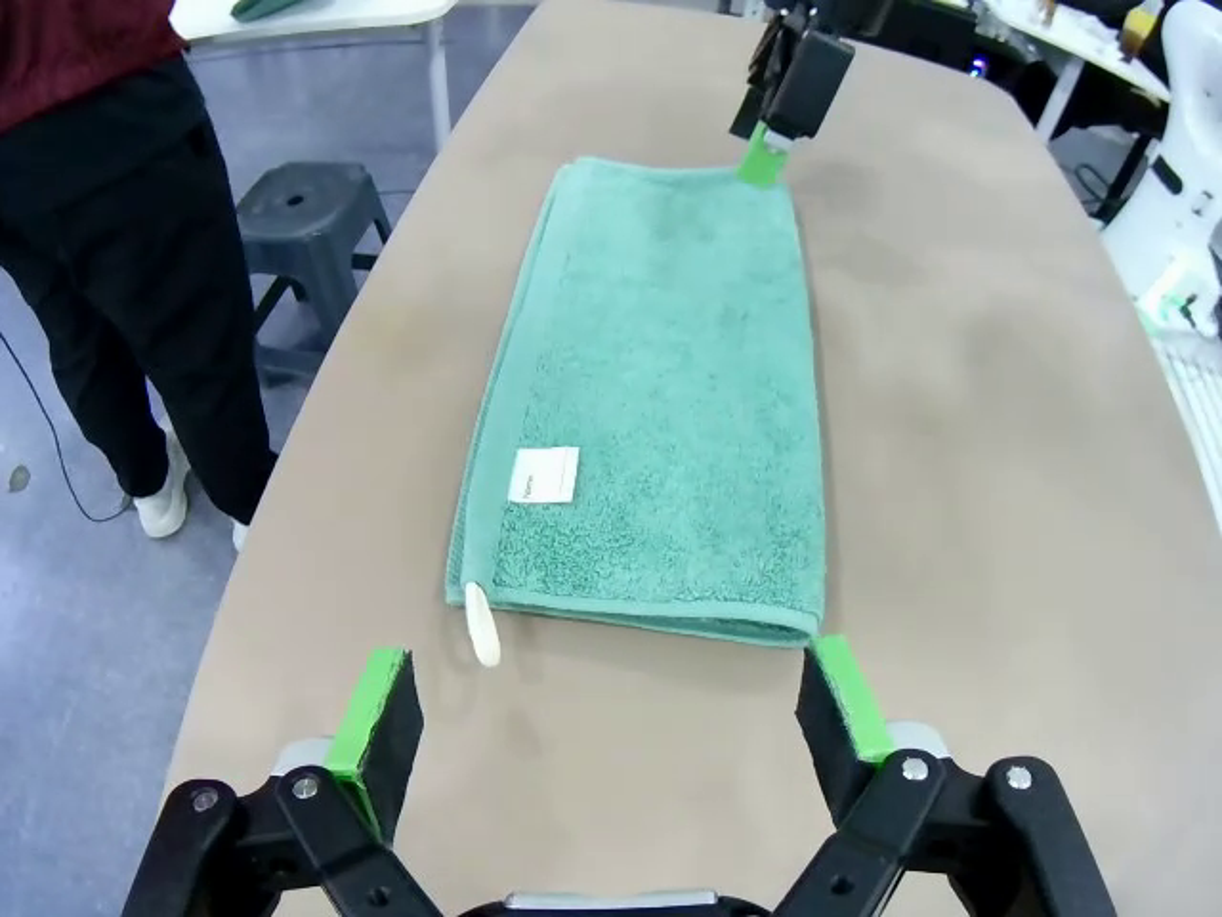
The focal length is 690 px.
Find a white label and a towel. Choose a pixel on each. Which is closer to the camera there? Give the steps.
White label: at (545, 476), depth ≈ 32.9 cm
Towel: at (659, 383), depth ≈ 36.7 cm
Depths: 32.9 < 36.7
Closer: white label
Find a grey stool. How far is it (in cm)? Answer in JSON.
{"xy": [308, 201], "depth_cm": 118.4}
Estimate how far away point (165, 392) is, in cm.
80.5
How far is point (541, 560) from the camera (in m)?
0.30
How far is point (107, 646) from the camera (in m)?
1.10
